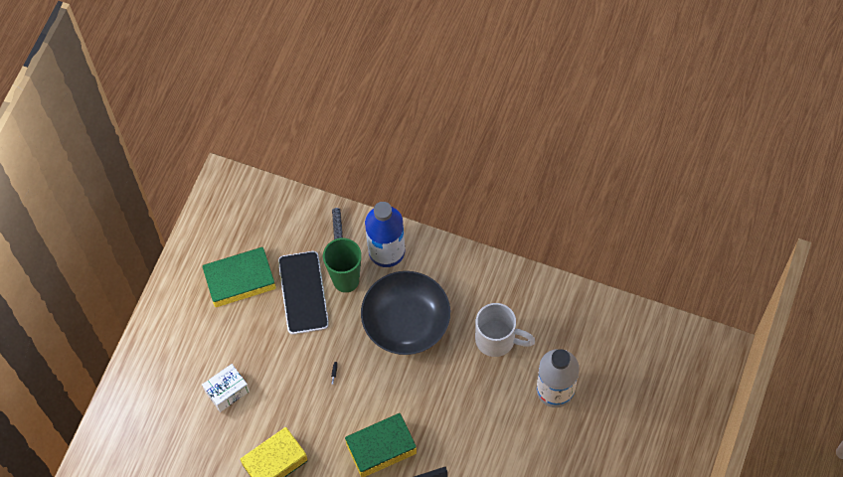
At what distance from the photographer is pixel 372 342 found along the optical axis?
284.9 cm

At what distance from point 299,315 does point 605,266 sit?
928mm

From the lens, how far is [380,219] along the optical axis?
2763mm

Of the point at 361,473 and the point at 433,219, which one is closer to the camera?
the point at 361,473

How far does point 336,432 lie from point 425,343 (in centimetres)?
21.6

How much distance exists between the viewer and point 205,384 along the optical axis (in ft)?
9.125

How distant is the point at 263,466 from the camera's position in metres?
2.724

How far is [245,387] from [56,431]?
0.684 meters

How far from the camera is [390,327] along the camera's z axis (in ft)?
9.367

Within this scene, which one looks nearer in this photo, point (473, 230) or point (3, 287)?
point (3, 287)

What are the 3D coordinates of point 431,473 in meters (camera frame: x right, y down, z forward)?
(0.014, 0.319, 2.250)

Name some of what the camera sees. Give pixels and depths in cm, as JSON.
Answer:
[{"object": "bottle", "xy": [557, 378], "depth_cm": 268.5}, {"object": "box", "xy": [226, 388], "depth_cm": 277.8}]

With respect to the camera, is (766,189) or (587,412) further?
(766,189)

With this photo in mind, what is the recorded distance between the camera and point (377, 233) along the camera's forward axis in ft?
9.155

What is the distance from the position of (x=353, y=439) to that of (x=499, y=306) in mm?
332

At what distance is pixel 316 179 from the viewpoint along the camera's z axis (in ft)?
12.009

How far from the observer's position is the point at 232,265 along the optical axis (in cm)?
287.9

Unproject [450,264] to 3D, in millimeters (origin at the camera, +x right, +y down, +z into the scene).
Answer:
(51, 46, 2905)
